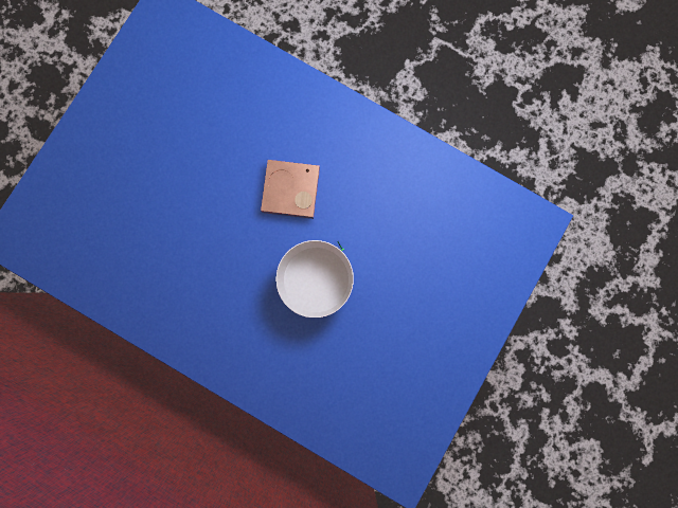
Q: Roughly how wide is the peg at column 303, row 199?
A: 3.3 cm
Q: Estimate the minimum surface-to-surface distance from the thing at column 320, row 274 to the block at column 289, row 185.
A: 5.2 cm
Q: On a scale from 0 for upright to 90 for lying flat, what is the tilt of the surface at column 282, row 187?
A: 89°
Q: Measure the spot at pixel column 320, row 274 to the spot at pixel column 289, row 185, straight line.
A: 18.1 cm
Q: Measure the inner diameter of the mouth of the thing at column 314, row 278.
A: 13.5 cm
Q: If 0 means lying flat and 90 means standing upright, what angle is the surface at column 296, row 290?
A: 0°
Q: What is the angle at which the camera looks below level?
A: 85°
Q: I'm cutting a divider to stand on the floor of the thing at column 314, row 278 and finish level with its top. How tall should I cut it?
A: 6.5 cm
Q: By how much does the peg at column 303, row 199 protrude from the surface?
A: 0.6 cm
